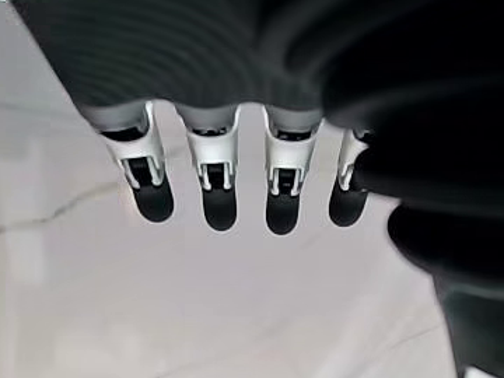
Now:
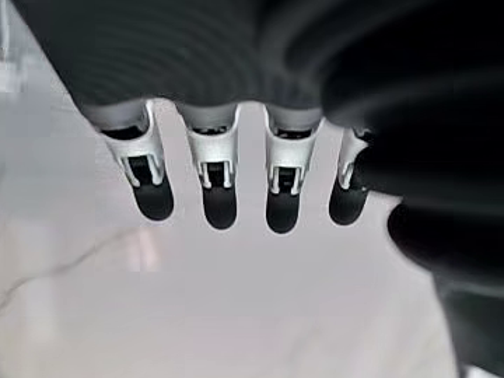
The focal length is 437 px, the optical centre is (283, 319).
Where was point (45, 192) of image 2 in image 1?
[21, 136]
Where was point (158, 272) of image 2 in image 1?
[145, 230]
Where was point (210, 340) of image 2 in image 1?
[197, 303]
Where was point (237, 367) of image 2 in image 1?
[223, 331]
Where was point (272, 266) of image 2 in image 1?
[266, 232]
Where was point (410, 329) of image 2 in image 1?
[403, 304]
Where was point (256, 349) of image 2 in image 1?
[244, 315]
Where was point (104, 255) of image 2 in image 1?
[86, 209]
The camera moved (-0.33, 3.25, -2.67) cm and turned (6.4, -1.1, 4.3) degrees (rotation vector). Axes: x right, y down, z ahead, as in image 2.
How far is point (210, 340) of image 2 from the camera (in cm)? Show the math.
Match in image 1: (197, 303)
Lens distortion: small
Without the rotation = (197, 303) rotated by (-6.4, 1.1, -4.3) degrees = (206, 358)
Parallax in y = 358 − 340 = 18 px
Pixels from centre = 358 − 319 = 39 px
Depth = (focal length × move down − pixels from centre × move ahead) / parallax = (437 × 3.25 − 39 × (-2.67)) / 18 = (1420.25 − (-104.13)) / 18 = 1524.38 / 18 = 84.7 cm
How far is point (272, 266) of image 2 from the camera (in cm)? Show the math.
Match in image 1: (266, 232)
Lens distortion: small
Without the rotation = (266, 232) rotated by (-6.4, 1.1, -4.3) degrees = (270, 283)
Parallax in y = 283 − 266 = 17 px
Pixels from centre = 283 − 319 = -36 px
Depth = (focal length × move down − pixels from centre × move ahead) / parallax = (437 × 3.25 − (-36) × (-2.67)) / 17 = (1420.25 − 96.12) / 17 = 1324.13 / 17 = 77.9 cm
